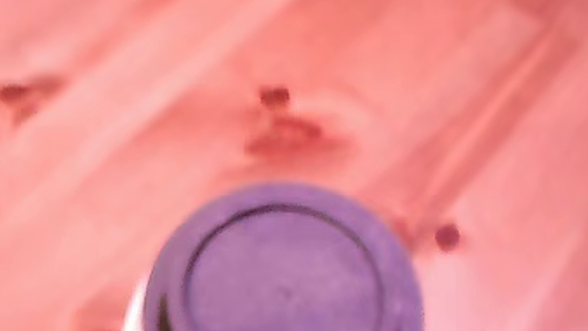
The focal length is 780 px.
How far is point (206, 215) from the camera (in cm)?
10.5
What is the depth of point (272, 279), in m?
0.099
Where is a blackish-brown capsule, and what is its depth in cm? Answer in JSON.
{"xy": [284, 309], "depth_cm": 9.7}
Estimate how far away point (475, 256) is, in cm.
33.6
